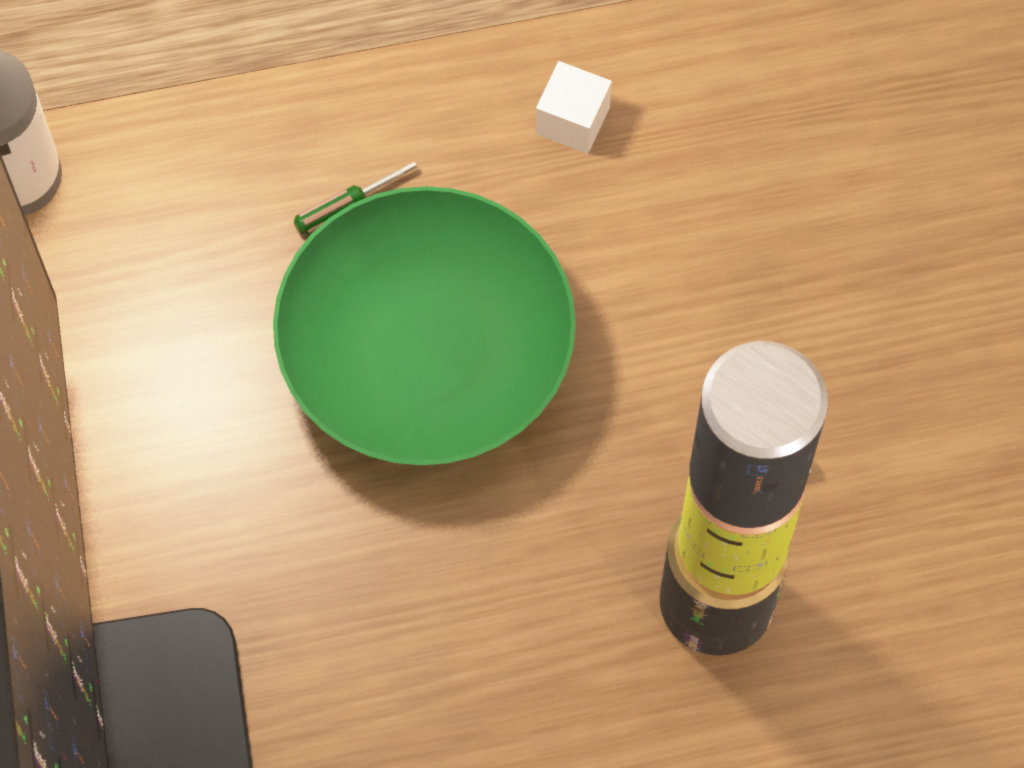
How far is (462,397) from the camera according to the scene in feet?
5.943

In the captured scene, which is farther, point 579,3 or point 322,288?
point 579,3

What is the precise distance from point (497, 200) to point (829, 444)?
0.924 ft

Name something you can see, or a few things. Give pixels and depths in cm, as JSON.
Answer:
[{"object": "can", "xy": [756, 433], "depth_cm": 142.8}, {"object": "cube", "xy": [573, 107], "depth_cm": 185.2}]

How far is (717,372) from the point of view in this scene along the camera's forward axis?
144.1 cm

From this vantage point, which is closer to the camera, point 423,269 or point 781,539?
point 781,539

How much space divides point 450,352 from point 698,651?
26.1 centimetres

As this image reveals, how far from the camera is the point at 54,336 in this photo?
170.5cm

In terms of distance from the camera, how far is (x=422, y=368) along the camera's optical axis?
181.9cm

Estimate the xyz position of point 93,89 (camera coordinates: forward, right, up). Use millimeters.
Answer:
(2890, -441, 310)

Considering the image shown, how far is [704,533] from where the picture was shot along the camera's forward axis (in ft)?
5.147

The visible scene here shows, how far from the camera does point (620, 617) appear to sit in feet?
5.773

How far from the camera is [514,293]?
71.98 inches

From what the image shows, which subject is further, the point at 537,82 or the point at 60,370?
the point at 537,82

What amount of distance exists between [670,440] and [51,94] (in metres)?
1.279

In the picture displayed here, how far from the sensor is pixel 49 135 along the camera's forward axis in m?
1.826

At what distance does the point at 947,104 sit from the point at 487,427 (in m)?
0.401

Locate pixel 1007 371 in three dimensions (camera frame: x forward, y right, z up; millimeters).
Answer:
(1822, 329, 8)
